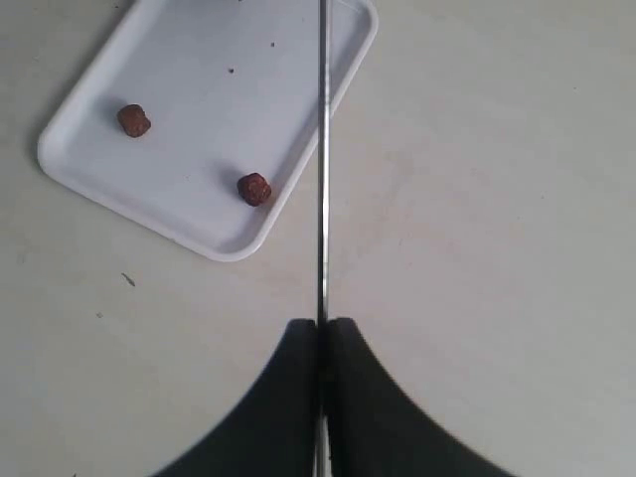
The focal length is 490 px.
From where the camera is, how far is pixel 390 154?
40.6cm

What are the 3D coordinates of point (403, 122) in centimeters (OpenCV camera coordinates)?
(7.4, -8.1, 41.4)

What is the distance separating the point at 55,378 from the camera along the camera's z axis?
0.355 m

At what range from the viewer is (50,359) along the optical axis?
14.07 inches

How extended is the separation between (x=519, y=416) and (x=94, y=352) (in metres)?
0.311

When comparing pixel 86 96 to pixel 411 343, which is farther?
pixel 86 96

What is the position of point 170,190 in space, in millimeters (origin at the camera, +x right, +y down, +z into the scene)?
(-116, -23, 389)

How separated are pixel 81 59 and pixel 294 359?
41.1 cm

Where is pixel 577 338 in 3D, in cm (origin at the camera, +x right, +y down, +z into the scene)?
(19.7, 9.0, 37.3)

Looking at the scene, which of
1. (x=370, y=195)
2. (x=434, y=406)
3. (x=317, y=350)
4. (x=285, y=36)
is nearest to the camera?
(x=317, y=350)

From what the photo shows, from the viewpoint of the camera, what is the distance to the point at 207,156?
0.397 meters

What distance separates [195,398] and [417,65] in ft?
1.066

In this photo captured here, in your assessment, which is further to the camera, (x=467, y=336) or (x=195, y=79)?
(x=195, y=79)

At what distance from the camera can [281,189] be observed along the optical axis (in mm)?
387

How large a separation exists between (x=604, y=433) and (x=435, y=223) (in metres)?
0.192

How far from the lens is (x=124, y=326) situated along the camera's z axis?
0.365 metres

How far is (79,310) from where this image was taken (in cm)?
36.7

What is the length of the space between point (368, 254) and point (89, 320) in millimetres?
214

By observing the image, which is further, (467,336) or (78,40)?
(78,40)

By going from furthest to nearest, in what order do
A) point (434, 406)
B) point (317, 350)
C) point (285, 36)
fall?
1. point (285, 36)
2. point (434, 406)
3. point (317, 350)

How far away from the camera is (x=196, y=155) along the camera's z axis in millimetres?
397

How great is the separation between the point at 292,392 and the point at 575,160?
40.1 cm

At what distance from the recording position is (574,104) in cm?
42.4
